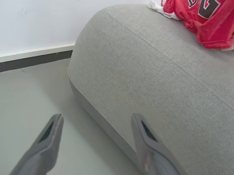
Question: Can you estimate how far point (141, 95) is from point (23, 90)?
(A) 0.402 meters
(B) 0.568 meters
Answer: A

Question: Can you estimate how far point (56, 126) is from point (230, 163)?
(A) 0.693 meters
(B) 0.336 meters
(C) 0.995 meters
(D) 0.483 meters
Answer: B

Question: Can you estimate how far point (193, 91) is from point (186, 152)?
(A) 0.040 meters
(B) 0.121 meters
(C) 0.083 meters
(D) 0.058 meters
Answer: B

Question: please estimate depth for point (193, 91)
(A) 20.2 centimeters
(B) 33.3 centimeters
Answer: B

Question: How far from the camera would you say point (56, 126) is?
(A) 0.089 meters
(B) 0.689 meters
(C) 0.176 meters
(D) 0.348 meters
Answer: A

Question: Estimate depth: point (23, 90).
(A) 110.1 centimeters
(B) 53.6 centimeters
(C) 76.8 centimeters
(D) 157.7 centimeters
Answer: B

